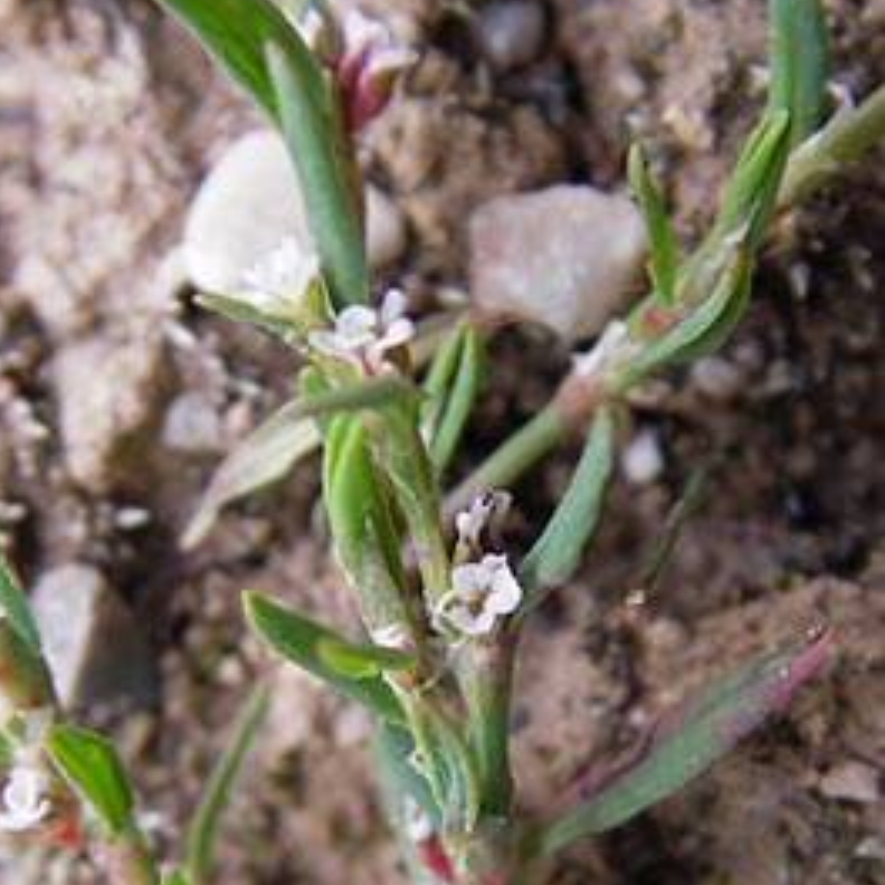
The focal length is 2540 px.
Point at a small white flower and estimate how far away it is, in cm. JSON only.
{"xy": [367, 336], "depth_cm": 11.6}
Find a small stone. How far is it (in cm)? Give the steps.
Pixel: (263, 216)
Edge pixels: (186, 222), (393, 206)
Size in the image = sqrt((393 - 186)^2 + (222 - 206)^2) = 208 px
True size ≈ 1.2 cm
Depth = focal length * true size / size in the image = 2540 * 1.2 / 208 = 14.7 cm
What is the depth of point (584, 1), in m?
0.154
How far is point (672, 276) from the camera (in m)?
0.131
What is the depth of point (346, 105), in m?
0.123
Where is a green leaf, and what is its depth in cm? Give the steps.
Pixel: (688, 742)
Edge pixels: (538, 849), (833, 635)
Size in the image = sqrt((833 - 538)^2 + (849 - 635)^2) = 364 px
True size ≈ 1.9 cm
Depth = focal length * true size / size in the image = 2540 * 1.9 / 364 = 13.3 cm
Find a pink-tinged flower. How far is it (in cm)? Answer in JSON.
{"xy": [367, 68], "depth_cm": 12.2}
